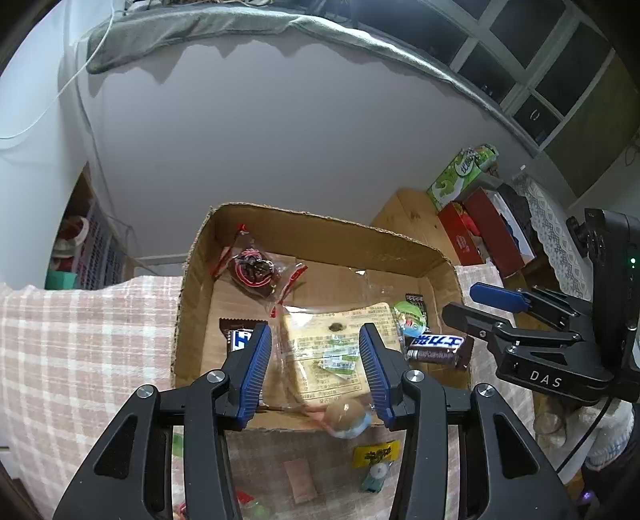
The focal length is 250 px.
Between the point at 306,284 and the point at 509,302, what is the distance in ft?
0.653

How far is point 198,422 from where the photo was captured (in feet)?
0.179

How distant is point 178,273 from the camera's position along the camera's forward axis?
891 millimetres

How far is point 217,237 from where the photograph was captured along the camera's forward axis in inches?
8.49

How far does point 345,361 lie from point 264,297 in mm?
92

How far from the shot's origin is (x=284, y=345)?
18.9 centimetres

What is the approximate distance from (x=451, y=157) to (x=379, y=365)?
0.869 meters

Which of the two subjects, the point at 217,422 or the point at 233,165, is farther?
the point at 233,165

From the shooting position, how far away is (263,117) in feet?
1.545

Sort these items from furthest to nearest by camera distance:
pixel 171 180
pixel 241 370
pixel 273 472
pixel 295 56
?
pixel 171 180, pixel 295 56, pixel 273 472, pixel 241 370

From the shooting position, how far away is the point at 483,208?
0.678 meters

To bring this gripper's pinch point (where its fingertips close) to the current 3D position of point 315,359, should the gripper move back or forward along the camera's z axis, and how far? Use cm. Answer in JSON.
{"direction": "forward", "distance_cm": 5.5}

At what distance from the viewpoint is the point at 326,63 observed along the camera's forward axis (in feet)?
1.239

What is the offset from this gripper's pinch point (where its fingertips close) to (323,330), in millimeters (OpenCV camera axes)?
(6, 18, 67)

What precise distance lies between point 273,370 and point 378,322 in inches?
4.04

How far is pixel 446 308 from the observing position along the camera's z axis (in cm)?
16.0

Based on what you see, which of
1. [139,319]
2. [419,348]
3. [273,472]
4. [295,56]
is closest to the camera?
[273,472]

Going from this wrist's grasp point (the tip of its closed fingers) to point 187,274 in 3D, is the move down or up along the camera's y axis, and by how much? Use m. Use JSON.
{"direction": "up", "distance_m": 0.029}

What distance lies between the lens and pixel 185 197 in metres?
0.619

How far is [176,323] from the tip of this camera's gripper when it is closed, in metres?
0.092

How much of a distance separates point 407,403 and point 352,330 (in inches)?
5.39

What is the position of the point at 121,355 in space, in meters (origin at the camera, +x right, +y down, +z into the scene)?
(-0.177, 0.082, 0.163)

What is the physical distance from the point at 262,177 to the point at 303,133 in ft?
0.569

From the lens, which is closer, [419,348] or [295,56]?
[419,348]

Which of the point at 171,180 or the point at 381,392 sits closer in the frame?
the point at 381,392

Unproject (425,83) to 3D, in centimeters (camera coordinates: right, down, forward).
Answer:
(27.1, -44.8, 43.7)

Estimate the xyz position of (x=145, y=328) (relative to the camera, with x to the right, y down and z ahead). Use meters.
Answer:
(-0.157, 0.058, 0.183)
